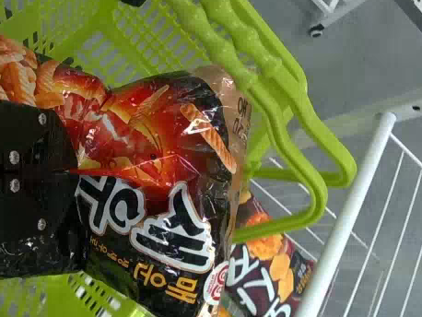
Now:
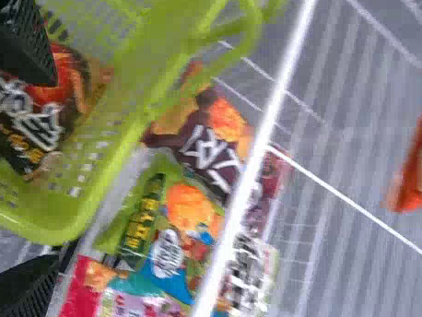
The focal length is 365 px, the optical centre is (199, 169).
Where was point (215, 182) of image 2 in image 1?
[242, 302]
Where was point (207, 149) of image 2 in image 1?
[239, 267]
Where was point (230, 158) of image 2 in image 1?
[262, 277]
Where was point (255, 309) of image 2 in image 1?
out of view
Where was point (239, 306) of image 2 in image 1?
out of view
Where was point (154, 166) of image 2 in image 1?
hidden
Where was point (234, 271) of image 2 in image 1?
out of view
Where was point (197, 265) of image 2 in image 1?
out of view
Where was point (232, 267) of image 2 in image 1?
out of view
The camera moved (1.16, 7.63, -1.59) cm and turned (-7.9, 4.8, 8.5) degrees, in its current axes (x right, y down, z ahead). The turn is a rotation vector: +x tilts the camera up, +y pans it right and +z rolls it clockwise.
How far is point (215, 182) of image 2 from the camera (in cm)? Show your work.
Same point in image 1: (242, 302)
Lens distortion: small
Without the rotation = (242, 302) rotated by (7.9, -4.8, -8.5) degrees = (225, 242)
Disparity in y = 242 - 182 = 60 px
Pixels from centre = 242 - 169 = 73 px
Depth = (focal length * move down - pixels from centre * move ahead) / disparity = (365 * 7.63 - 73 * (-1.59)) / 60 = (2784.95 - (-116.07)) / 60 = 2901.02 / 60 = 48.4 cm
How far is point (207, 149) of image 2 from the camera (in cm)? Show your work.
Same point in image 1: (239, 267)
Lens distortion: small
Without the rotation = (239, 267) rotated by (7.9, -4.8, -8.5) degrees = (218, 210)
Disparity in y = 210 - 149 = 61 px
Pixels from centre = 210 - 169 = 41 px
Depth = (focal length * move down - pixels from centre * move ahead) / disparity = (365 * 7.63 - 41 * (-1.59)) / 61 = (2784.95 - (-65.19)) / 61 = 2850.14 / 61 = 46.7 cm
